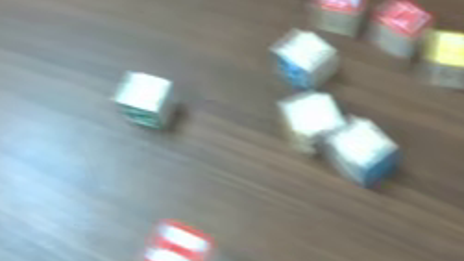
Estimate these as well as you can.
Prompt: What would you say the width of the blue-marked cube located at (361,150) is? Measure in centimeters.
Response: 4.8

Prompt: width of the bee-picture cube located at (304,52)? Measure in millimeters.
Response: 47

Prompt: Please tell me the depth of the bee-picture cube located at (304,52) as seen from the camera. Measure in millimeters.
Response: 467

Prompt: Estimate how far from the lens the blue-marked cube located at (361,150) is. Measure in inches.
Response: 16.4

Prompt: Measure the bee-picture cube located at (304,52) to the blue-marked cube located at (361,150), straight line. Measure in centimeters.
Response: 9.4

